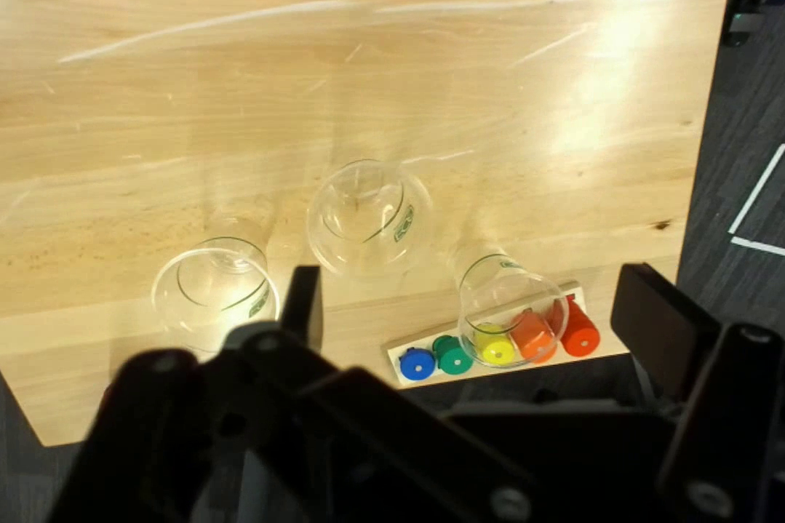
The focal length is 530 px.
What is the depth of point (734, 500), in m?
0.069
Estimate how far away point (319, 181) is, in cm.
48.1
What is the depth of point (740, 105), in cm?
144.7
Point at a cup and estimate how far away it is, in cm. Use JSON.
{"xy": [369, 214], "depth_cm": 50.3}
